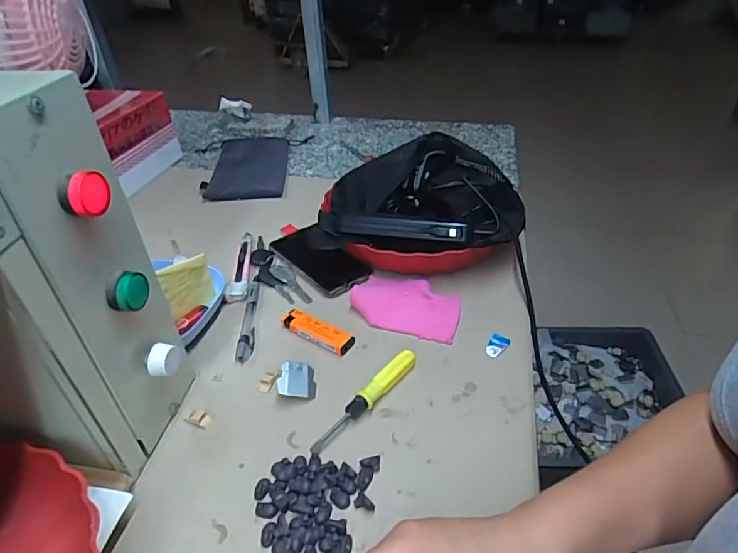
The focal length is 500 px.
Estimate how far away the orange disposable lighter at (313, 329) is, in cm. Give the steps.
Edge pixels: (283, 315), (350, 348)
Actual size across the line of sight ≈ 7.6 cm
Size in the image = sqrt((350 - 283)^2 + (348 - 315)^2) = 75 px
Distance from the camera = focal length * actual size / size in the image = 500 * 7.6 / 75 = 50.7 cm
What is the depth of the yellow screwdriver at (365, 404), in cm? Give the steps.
Edge pixels: (310, 452), (414, 352)
Actual size across the line of sight ≈ 12.6 cm
Size in the image = sqrt((414 - 310)^2 + (452 - 352)^2) = 144 px
Distance from the camera = focal length * actual size / size in the image = 500 * 12.6 / 144 = 43.8 cm
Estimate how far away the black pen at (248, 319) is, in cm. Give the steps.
Edge pixels: (256, 276), (239, 363)
Actual size across the line of sight ≈ 9.5 cm
Size in the image = sqrt((256 - 239)^2 + (363 - 276)^2) = 89 px
Distance from the camera = focal length * actual size / size in the image = 500 * 9.5 / 89 = 53.4 cm
